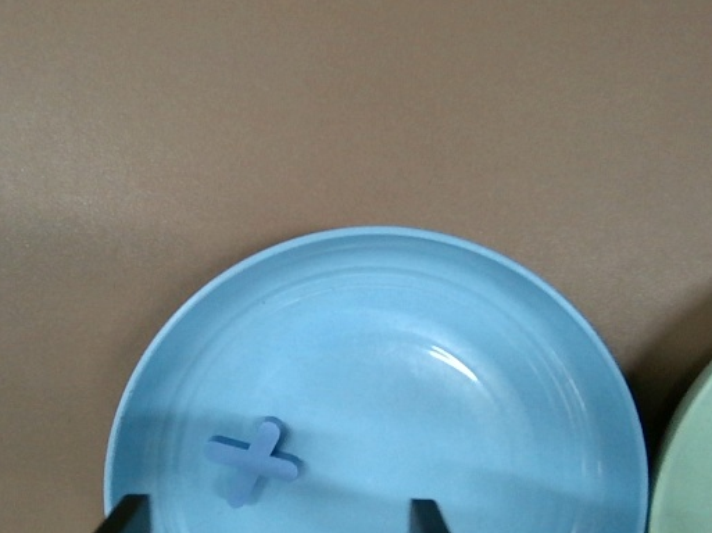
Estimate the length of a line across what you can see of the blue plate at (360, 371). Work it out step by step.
True size: about 18.7 cm
Opposite edges: (107, 506), (620, 373)
Apparent size = sqrt((620 - 107)^2 + (506 - 373)^2) = 530 px
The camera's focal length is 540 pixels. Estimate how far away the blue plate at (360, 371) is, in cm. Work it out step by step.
Depth = focal length * true size / apparent size = 540 * 18.7 / 530 = 19.1 cm
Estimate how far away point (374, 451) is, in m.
0.214
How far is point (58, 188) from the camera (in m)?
0.211
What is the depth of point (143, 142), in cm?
20.9
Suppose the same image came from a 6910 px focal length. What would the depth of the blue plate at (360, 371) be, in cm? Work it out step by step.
Depth = focal length * true size / apparent size = 6910 * 18.7 / 530 = 243.8 cm
